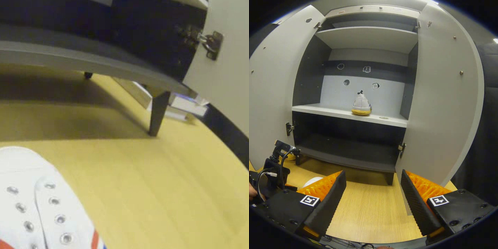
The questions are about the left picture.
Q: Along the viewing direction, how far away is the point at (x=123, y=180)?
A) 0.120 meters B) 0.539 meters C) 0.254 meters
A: C
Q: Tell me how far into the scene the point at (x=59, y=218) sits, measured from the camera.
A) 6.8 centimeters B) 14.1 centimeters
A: B
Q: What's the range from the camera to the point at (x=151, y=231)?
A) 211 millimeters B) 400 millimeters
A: A
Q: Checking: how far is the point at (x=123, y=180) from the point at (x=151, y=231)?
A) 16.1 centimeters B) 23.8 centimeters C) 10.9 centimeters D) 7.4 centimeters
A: D
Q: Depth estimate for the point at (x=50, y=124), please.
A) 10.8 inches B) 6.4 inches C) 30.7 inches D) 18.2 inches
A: A
